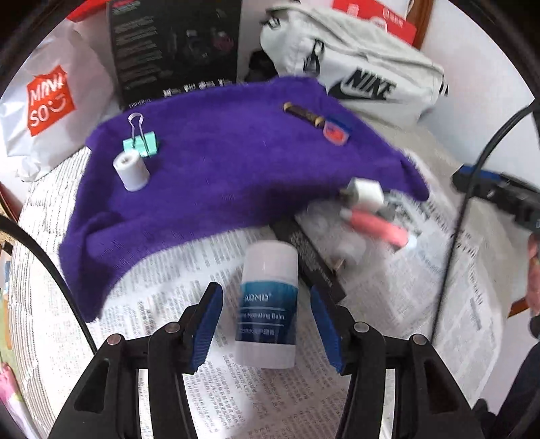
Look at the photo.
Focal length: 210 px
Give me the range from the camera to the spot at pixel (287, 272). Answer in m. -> 0.118 metres from the camera.
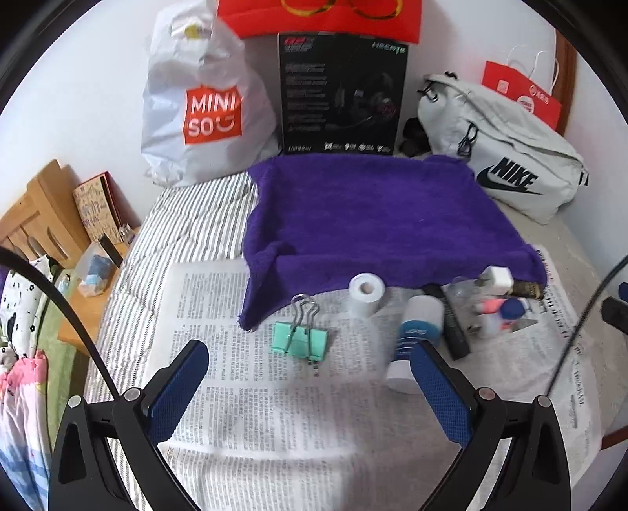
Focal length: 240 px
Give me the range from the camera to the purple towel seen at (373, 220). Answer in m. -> 0.282 metres from the camera.
